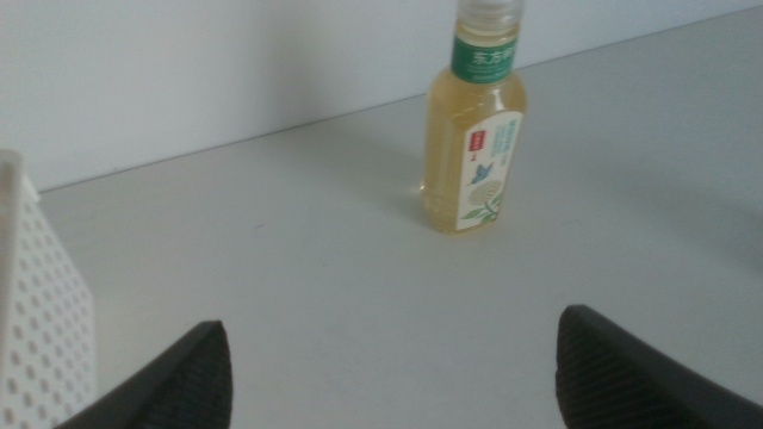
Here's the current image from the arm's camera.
Tell me whether the dustbin sits left of the fingers. -> yes
Please estimate the fingertips' distance from the tea bottle. Measure in centimeters. Digits only. -> 25.2
Question for the scene: gripper goes 24 cm ahead in its facing direction — is the dustbin still beyond it? -> no
